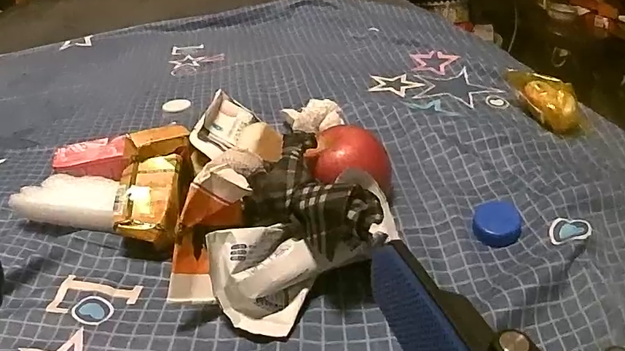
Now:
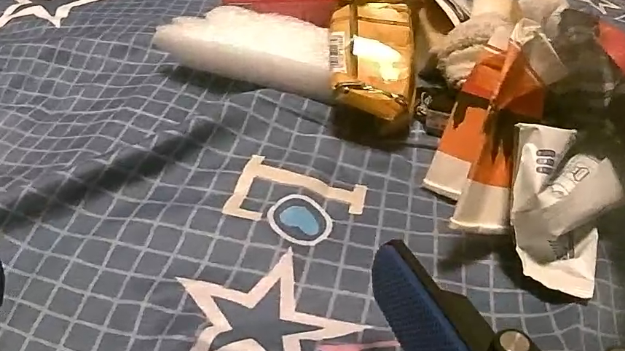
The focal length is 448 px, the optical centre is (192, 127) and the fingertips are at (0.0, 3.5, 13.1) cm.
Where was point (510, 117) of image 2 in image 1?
[207, 228]
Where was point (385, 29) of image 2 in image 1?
[156, 177]
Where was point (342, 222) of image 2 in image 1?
[120, 309]
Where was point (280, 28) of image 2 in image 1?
[90, 186]
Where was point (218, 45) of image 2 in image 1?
[48, 205]
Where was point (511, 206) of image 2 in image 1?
[218, 285]
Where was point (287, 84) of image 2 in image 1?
[93, 226]
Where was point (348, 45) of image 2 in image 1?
[127, 194]
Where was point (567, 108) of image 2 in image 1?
[263, 211]
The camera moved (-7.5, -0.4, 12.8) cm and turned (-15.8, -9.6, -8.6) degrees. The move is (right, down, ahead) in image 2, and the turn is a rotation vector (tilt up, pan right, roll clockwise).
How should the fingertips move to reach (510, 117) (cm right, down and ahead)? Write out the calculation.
In image 1: (207, 228)
Lens distortion: too large to triangulate
Depth ≈ 14.2 cm
Right of the camera ≈ 12.4 cm
Down from the camera ≈ -0.4 cm
Offset = (right, down, depth) − fingertips = (12.4, -0.4, 14.2) − (0.0, 3.5, 13.1) = (12.4, -3.9, 1.1) cm
Would closing now pinch that exact spot? no
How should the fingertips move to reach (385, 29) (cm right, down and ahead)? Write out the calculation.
In image 1: (156, 177)
Lens distortion: too large to triangulate
Depth ≈ 22.9 cm
Right of the camera ≈ 10.8 cm
Down from the camera ≈ -5.5 cm
Offset = (right, down, depth) − fingertips = (10.8, -5.5, 22.9) − (0.0, 3.5, 13.1) = (10.8, -9.0, 9.8) cm
Would closing now pinch that exact spot? no
